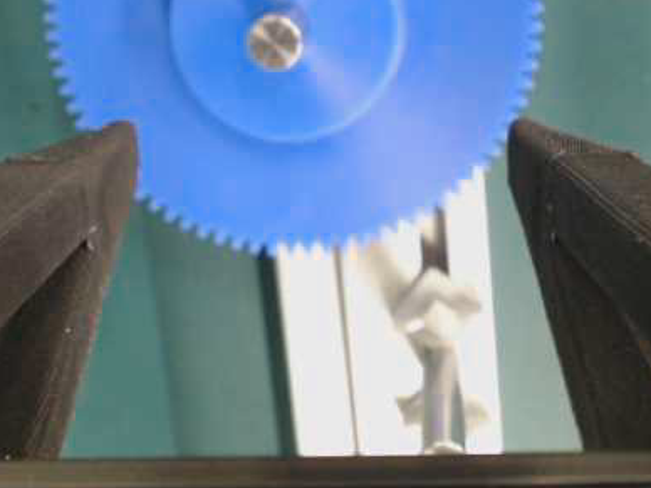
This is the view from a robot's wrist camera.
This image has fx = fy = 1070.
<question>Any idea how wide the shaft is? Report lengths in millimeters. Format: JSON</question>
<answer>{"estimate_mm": 12}</answer>
